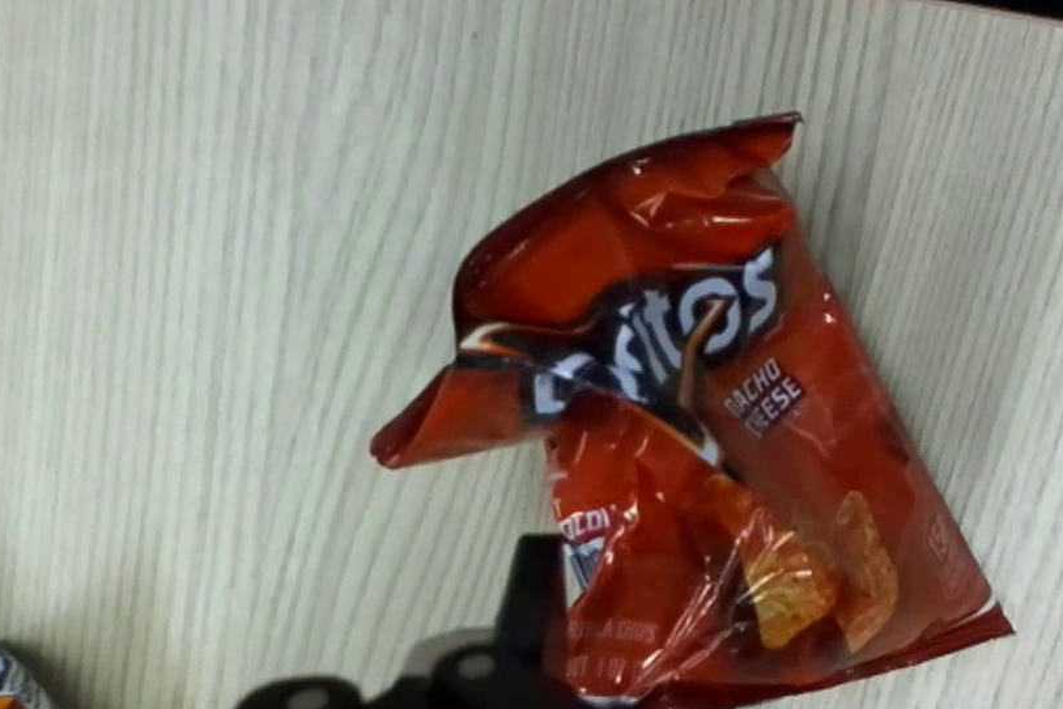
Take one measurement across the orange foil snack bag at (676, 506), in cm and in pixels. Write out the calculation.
Physical size ≈ 11.6 cm
Edge pixels: (547, 194), (757, 700)
Apparent size = √((757 - 547)² + (700 - 194)²) = 548 px
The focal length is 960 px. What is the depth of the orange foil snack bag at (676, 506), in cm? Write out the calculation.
Depth = focal length · physical size / apparent size = 960 · 11.6 / 548 = 20.3 cm
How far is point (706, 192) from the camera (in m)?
0.197
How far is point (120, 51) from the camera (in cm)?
25.6
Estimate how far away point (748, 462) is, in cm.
19.6
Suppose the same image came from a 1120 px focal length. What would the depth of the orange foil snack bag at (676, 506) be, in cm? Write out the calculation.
Depth = focal length · physical size / apparent size = 1120 · 11.6 / 548 = 23.7 cm
